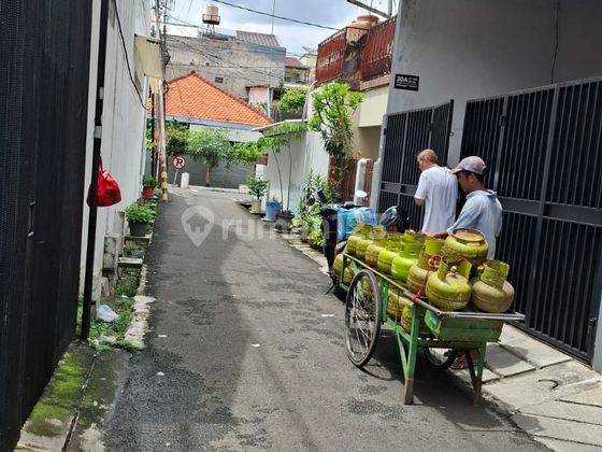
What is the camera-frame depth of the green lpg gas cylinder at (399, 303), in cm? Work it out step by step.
Edge pixels: (403, 294), (388, 314)
Actual size across the view ≈ 21.4 cm
Apparent size = √((403 − 388)² + (314 − 294)²) = 25 px
Focal length ≈ 680 px
Distance = focal length × actual size ÷ apparent size = 680 × 21.4 ÷ 25 = 582.1 cm
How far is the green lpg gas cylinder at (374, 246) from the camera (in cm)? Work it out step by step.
Edge pixels: (381, 227), (369, 265)
Actual size across the view ≈ 37.1 cm
Apparent size = √((381 − 369)² + (265 − 227)²) = 40 px
Distance = focal length × actual size ÷ apparent size = 680 × 37.1 ÷ 40 = 630.7 cm
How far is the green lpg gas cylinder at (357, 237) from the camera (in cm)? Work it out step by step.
Edge pixels: (370, 224), (356, 256)
Actual size across the view ≈ 36.7 cm
Apparent size = √((370 − 356)² + (256 − 224)²) = 35 px
Distance = focal length × actual size ÷ apparent size = 680 × 36.7 ÷ 35 = 713.0 cm
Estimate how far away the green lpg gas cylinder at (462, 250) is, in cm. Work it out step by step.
Edge pixels: (442, 248), (488, 248)
Actual size across the view ≈ 35.9 cm
Apparent size = 488 − 442 = 46 px
Distance = focal length × actual size ÷ apparent size = 680 × 35.9 ÷ 46 = 530.7 cm
